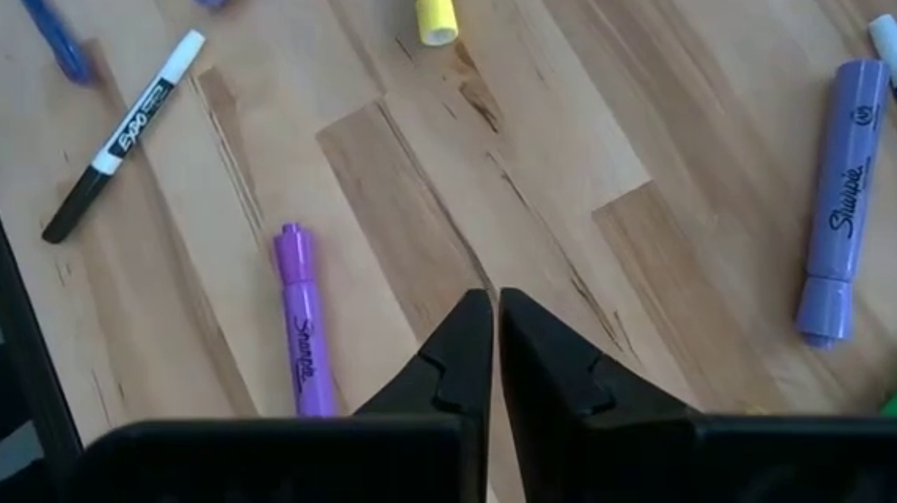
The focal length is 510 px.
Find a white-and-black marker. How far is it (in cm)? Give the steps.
Location: (107, 160)
Endpoints: (49, 242), (198, 33)
Apparent size = √((198 - 49)² + (242 - 33)²) = 257 px
True size ≈ 13.8 cm
Distance = focal length × true size / apparent size = 510 × 13.8 / 257 = 27.4 cm
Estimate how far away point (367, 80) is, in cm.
25.9
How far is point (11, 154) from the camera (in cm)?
28.6
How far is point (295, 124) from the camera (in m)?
0.262
